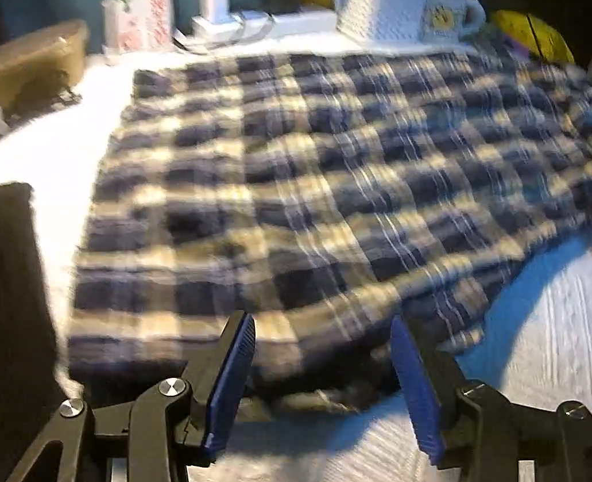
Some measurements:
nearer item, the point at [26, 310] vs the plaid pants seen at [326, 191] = The point at [26, 310]
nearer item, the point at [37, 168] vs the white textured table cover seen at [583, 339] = The white textured table cover seen at [583, 339]
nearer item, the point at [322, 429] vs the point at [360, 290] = The point at [322, 429]
